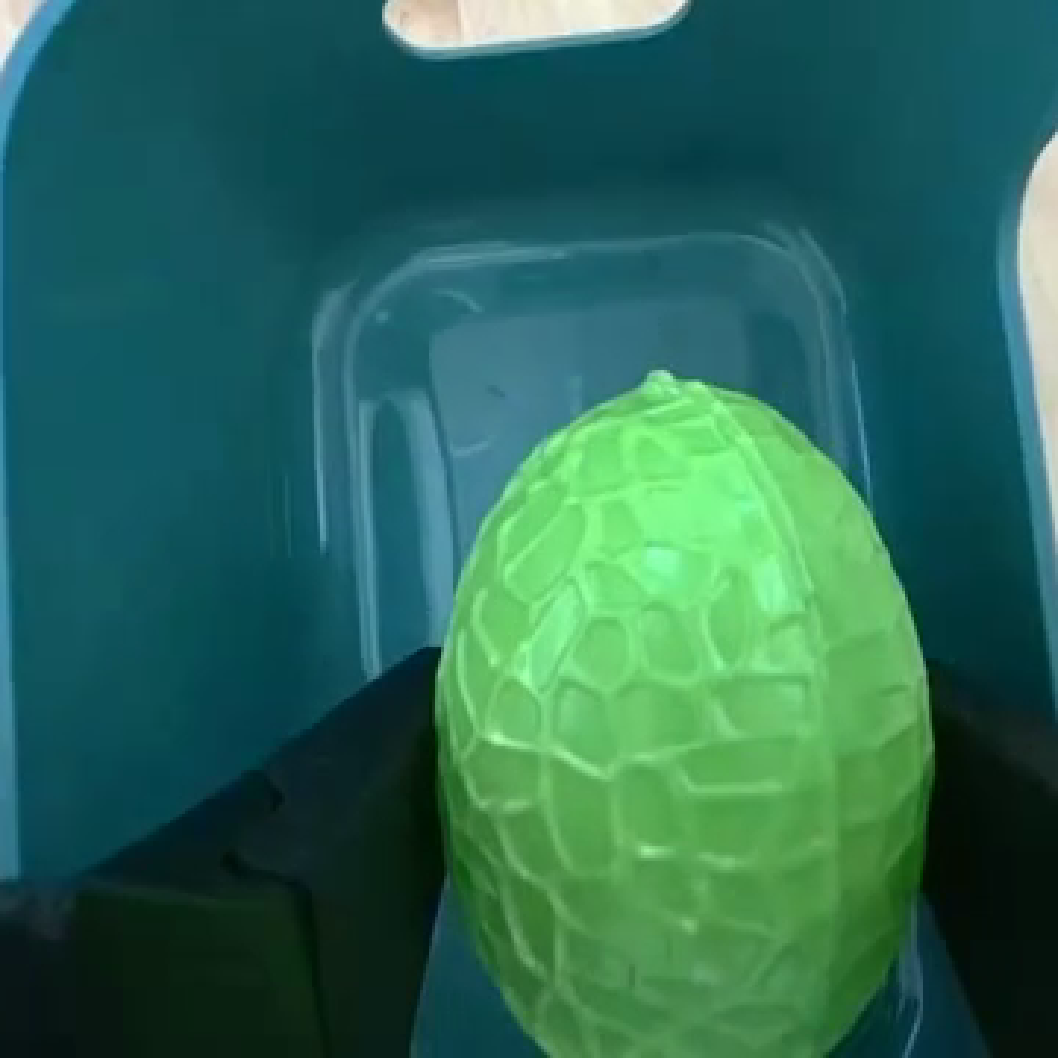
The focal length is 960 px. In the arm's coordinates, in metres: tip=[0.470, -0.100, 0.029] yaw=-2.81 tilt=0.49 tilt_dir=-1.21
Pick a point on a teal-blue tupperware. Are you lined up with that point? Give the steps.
Teal-blue tupperware: at (124, 442)
Where the gripper would land: (689, 704)
Offset right in the image ≈ -0.060 m
Offset up in the image ≈ 0.027 m
Image right, in the arm's axes = (cos(yaw), sin(yaw)) = (cos(-2.81), sin(-2.81)) = (-0.946, -0.326)
Image up, in the arm's axes = (-sin(yaw), cos(yaw)) = (0.326, -0.946)
Move = offset right × image right + offset up × image up = -0.060 × (-0.946, -0.326) + 0.027 × (0.326, -0.946) = (0.066, -0.006) m
Goal = tip + move = (0.470, -0.100) + (0.066, -0.006) = (0.536, -0.106) m
Distance to move = √(0.066² + (-0.006)²) = 0.066 m
Lined up (within 0.02 m)? 0.066 ≥ 0.02, so no
